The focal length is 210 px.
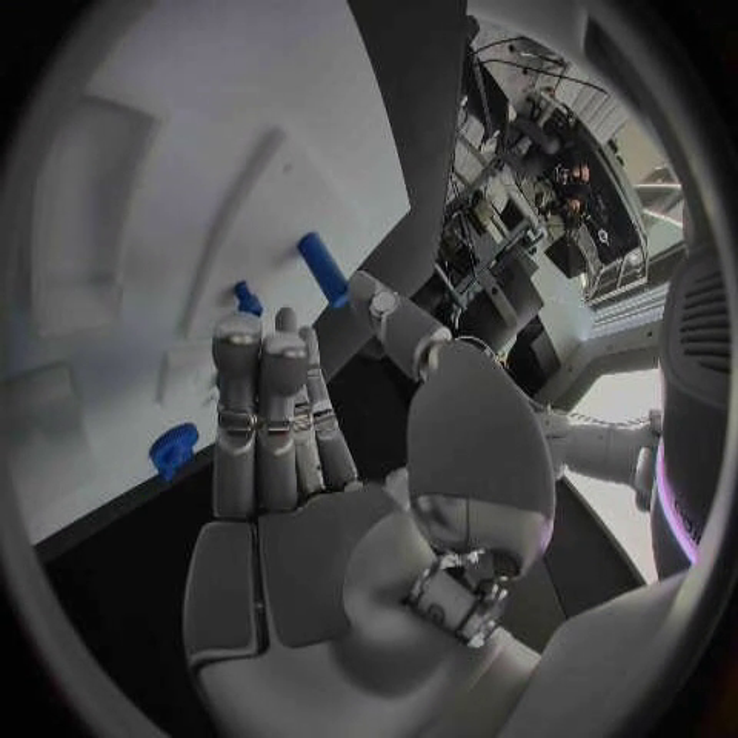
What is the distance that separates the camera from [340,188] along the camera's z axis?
0.372ft

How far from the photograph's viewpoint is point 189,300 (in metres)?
0.090

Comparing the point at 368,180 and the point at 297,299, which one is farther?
the point at 297,299

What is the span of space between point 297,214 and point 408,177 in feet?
0.362

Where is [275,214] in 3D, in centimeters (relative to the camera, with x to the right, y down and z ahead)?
(-4.7, -6.6, 9.4)

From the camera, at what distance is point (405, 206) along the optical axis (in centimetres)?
18.3

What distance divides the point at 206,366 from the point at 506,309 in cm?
128.1

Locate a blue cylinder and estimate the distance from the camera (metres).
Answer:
[323, 269], 0.117 metres

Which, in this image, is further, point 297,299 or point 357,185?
point 297,299

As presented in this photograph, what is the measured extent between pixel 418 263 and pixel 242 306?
0.362m

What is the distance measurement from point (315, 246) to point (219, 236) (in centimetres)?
5.8

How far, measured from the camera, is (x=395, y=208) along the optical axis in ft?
0.578

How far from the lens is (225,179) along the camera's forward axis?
0.199 feet

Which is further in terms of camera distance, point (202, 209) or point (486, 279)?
point (486, 279)

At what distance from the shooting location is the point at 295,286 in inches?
6.40

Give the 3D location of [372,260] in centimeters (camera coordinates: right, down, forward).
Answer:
(1.2, -10.5, 23.9)

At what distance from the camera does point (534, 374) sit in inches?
102.81

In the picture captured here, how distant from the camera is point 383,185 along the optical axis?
0.137 meters
